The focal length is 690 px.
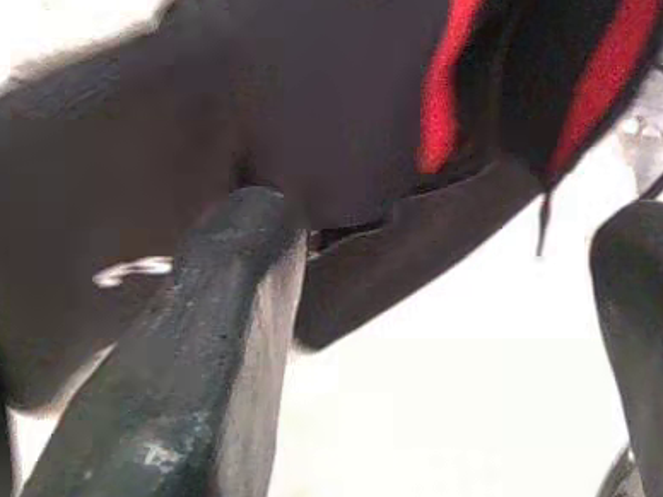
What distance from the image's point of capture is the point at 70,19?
0.98m

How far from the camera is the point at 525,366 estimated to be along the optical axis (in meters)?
0.88

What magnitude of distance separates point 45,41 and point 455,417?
0.74 m

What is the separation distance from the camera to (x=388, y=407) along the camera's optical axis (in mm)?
817

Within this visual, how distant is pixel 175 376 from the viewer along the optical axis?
6.2 centimetres

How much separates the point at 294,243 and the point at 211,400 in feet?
0.12

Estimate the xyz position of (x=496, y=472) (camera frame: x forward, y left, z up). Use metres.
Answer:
(0.801, -0.193, -0.260)

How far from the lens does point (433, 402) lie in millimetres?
829

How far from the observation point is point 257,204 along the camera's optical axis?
9.4cm

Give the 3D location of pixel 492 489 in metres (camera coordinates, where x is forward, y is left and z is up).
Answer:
(0.790, -0.186, -0.276)

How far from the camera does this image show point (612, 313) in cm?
9.4

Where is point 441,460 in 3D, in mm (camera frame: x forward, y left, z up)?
(797, -128, -243)

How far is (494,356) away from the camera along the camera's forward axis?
87.2 cm

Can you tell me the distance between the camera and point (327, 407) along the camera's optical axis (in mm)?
808
